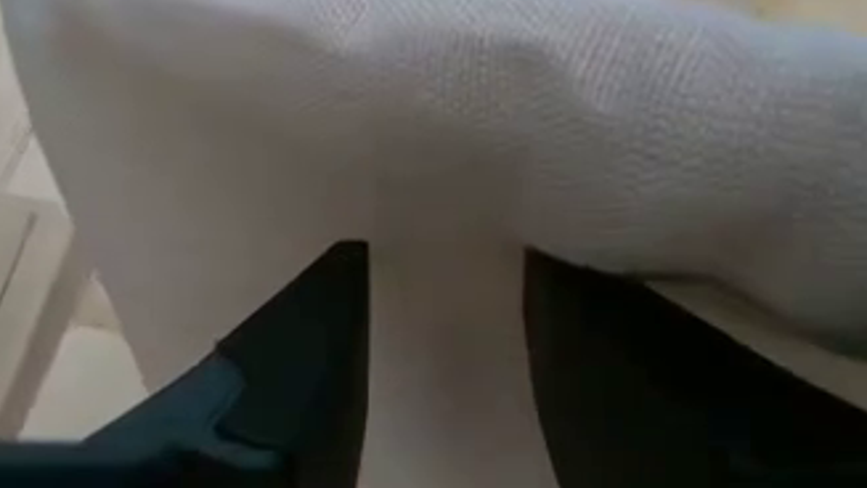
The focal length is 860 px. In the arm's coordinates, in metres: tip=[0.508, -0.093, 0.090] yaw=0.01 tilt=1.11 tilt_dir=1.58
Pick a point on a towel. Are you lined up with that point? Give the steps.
Towel: at (581, 149)
Going straight down, the gripper lands at: (455, 280)
Offset right in the picture ≈ 0.010 m
Offset up in the picture ≈ -0.005 m (measured in the arm's xy plane; from this camera angle, the point appears above the landing spot)
Picture right, in the arm's axes = (cos(yaw), sin(yaw)) = (cos(0.01), sin(0.01)) = (1.000, 0.010)
Picture up, in the arm's axes = (-sin(yaw), cos(yaw)) = (-0.010, 1.000)
Move = offset right * picture right + offset up * picture up = 0.010 * (1.000, 0.010) + (-0.005) * (-0.010, 1.000) = (0.010, -0.005) m
Goal = tip + move = (0.508, -0.093) + (0.010, -0.005) = (0.518, -0.098) m
Length of the move = sqrt(0.010^2 + (-0.005)^2) = 0.011 m
Lined up (within 0.02 m)? 0.011 < 0.02, so yes
